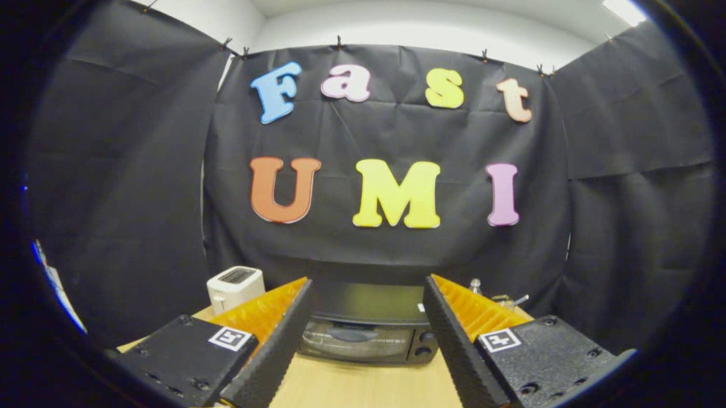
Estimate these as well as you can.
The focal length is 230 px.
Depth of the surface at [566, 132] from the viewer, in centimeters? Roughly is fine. 82 cm
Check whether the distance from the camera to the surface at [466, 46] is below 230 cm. yes
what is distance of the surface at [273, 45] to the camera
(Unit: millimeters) 1049 mm
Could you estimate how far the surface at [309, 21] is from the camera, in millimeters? 1045 mm
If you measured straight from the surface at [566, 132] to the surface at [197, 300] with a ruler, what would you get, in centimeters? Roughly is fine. 211 cm
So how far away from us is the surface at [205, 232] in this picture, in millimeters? 941 mm
